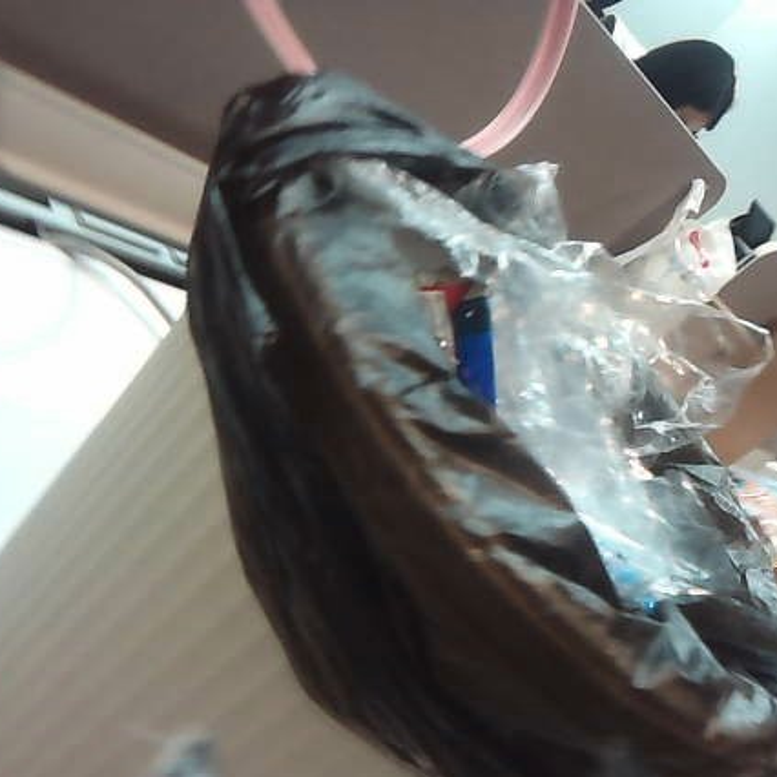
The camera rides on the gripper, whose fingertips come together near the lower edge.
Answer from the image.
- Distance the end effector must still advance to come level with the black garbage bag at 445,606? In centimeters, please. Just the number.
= 6.6
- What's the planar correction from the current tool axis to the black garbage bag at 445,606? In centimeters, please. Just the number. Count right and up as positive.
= (0.1, -3.2)
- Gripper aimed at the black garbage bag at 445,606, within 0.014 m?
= Nope
